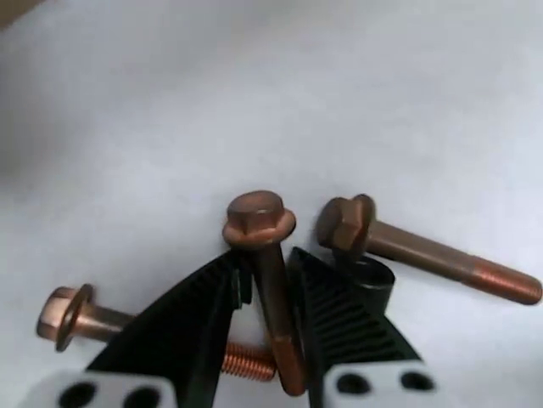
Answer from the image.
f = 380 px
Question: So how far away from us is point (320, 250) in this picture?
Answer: 12.5 cm

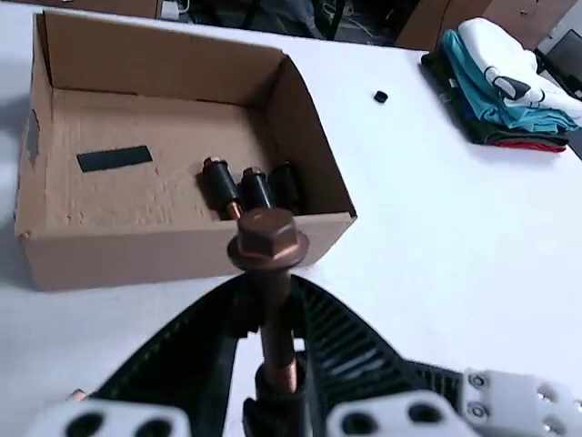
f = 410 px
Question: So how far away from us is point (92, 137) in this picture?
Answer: 33.1 cm

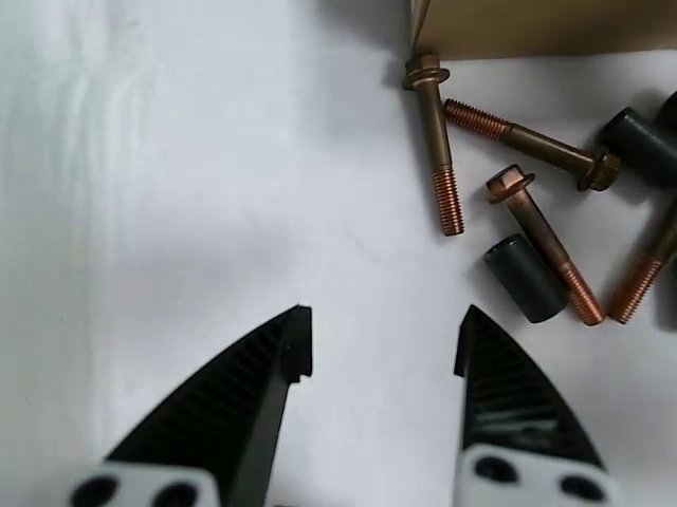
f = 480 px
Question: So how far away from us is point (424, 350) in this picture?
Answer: 20.8 cm

